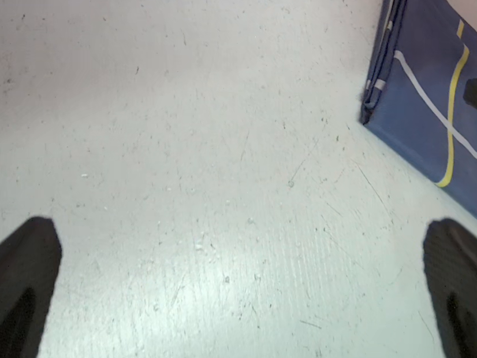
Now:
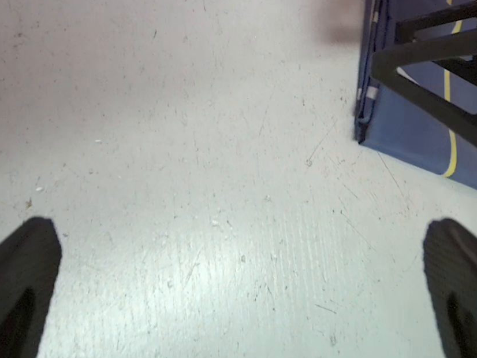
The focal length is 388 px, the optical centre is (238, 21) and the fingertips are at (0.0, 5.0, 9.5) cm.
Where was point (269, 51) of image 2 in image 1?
[249, 78]
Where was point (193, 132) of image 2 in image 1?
[175, 161]
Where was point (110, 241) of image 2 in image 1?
[97, 269]
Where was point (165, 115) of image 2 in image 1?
[148, 147]
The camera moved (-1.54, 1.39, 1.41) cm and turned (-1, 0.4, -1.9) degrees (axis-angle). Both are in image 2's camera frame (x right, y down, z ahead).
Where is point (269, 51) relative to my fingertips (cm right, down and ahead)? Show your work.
In image 1: (249, 78)
Lens distortion: small
Without the rotation = (249, 78) rotated by (1, -0.4, 1.9) degrees = (244, 71)
Shift in x = 244 − 269 = -25 px
Pixels from centre = 244 − 238 = 6 px
Depth = (focal length × move right − pixels from centre × move ahead) ÷ shift = (388 × (-1.54) − 6 × 1.41) ÷ (-25) = (-597.52 − 8.46) ÷ (-25) = -605.98 ÷ (-25) = 24.2 cm
Right of the camera ≈ 2.0 cm
Down from the camera ≈ 1.7 cm
Offset = (right, down, depth) − fingertips = (2.0, 1.7, 24.2) − (0.0, 5.0, 9.5) = (2.0, -3.3, 14.7) cm
Between the fingers? no
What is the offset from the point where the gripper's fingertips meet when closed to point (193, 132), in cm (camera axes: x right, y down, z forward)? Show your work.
In image 1: (175, 161)
Lens distortion: small
Without the rotation = (175, 161) rotated by (1, -0.4, 1.9) degrees = (168, 151)
Shift in x = 168 − 193 = -25 px
Pixels from centre = 168 − 238 = -70 px
Depth = (focal length × move right − pixels from centre × move ahead) ÷ shift = (388 × (-1.54) − (-70) × 1.41) ÷ (-25) = (-597.52 − (-98.7)) ÷ (-25) = -498.82 ÷ (-25) = 20.0 cm
Right of the camera ≈ -2.3 cm
Down from the camera ≈ 5.3 cm
Offset = (right, down, depth) − fingertips = (-2.3, 5.3, 20.0) − (0.0, 5.0, 9.5) = (-2.3, 0.3, 10.5) cm
Between the fingers? no
